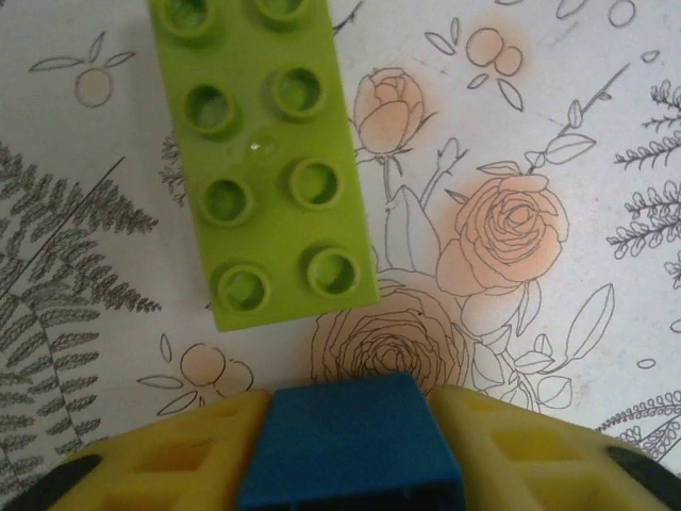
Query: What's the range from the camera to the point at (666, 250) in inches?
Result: About 3.9 inches.
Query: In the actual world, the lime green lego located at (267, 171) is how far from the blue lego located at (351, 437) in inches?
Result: About 1.9 inches.
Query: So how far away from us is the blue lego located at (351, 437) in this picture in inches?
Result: About 2.9 inches.
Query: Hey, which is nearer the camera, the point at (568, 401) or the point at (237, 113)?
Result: The point at (237, 113).
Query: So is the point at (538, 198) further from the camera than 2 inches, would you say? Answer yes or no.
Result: Yes.
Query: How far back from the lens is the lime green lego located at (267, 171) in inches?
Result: About 2.9 inches.
